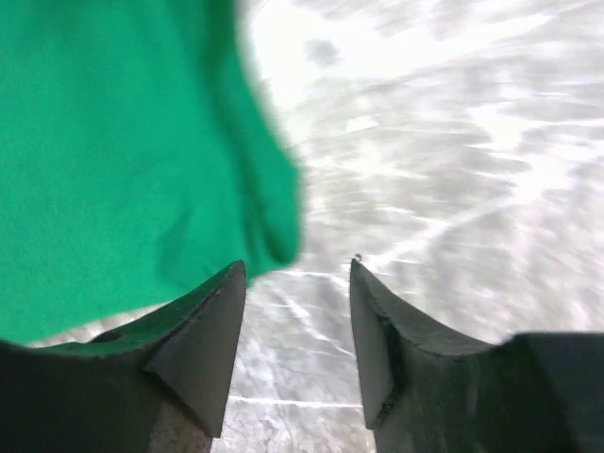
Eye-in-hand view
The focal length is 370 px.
<question>In this photo, does the surface at x=9, y=217 lie less than 60 cm from the point the shot was taken from? (Y/N)</question>
<answer>Y</answer>
<question>So how far away from us is the surface at x=380, y=297 in this picture in centimeters? Reply in plain English.</question>
<answer>The camera depth at the surface at x=380, y=297 is 10.5 cm.</answer>
<question>Let me know the depth of the surface at x=195, y=93. (Unit: centimeters) Reply in plain English.</question>
<answer>The camera sees the surface at x=195, y=93 at a depth of 21.2 cm.</answer>
<question>How far does the surface at x=504, y=369 lie from the point of view of this shot in centimeters? Reply in plain English.</question>
<answer>In camera coordinates, the surface at x=504, y=369 has a depth of 3.7 cm.</answer>
<question>Distance of the surface at x=257, y=315 from camera < 20 cm? (Y/N)</question>
<answer>N</answer>
<question>How far does the surface at x=338, y=213 lie from the point of view of this shot in centimeters? Reply in plain English.</question>
<answer>The surface at x=338, y=213 is at a depth of 24.7 cm.</answer>
